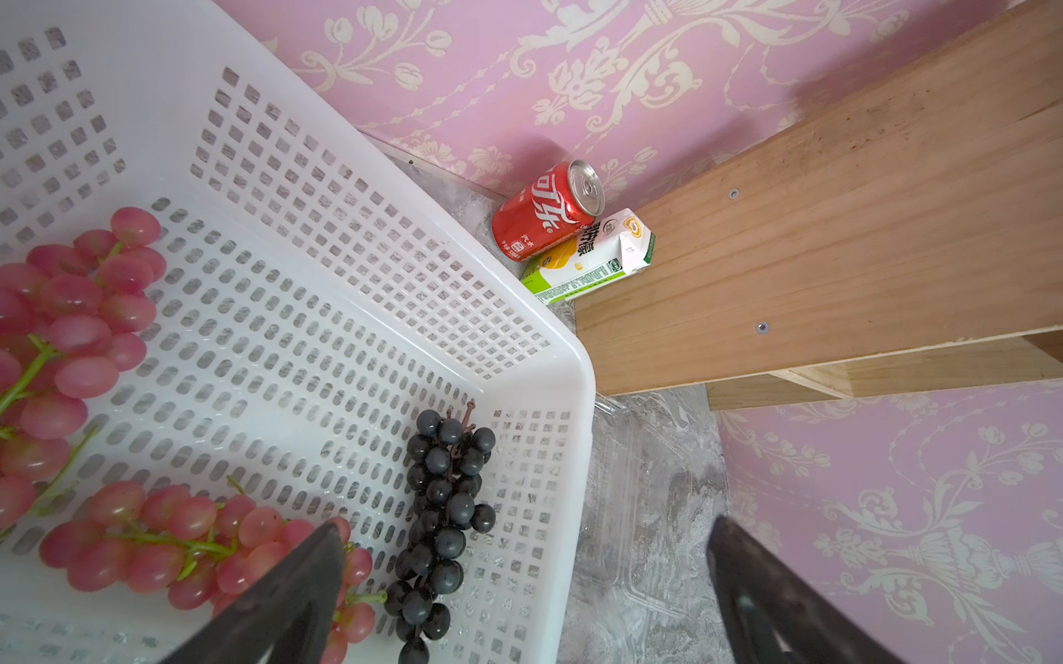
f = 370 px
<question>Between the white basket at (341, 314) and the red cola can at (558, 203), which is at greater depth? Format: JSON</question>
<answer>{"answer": "red cola can"}</answer>
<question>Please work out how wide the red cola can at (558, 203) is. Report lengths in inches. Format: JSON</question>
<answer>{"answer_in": 2.4}</answer>
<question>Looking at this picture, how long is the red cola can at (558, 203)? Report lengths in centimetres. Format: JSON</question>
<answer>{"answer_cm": 12.1}</answer>
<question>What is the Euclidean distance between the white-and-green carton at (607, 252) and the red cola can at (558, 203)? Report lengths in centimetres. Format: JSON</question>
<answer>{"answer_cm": 6.3}</answer>
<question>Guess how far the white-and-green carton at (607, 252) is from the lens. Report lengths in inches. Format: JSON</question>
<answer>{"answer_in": 14.1}</answer>
